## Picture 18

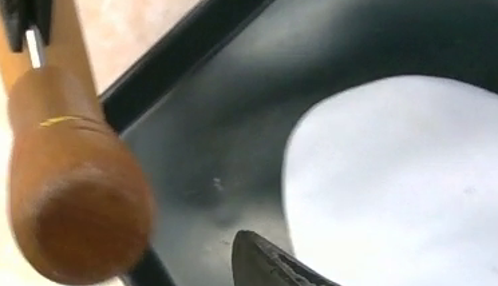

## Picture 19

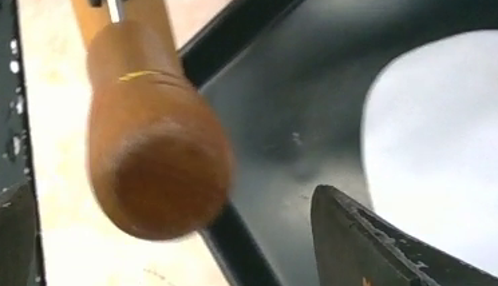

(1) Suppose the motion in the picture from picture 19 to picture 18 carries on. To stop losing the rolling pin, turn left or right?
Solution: left
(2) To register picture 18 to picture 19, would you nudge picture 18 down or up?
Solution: up
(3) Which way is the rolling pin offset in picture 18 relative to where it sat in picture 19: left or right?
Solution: left
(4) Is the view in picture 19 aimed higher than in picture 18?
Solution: no
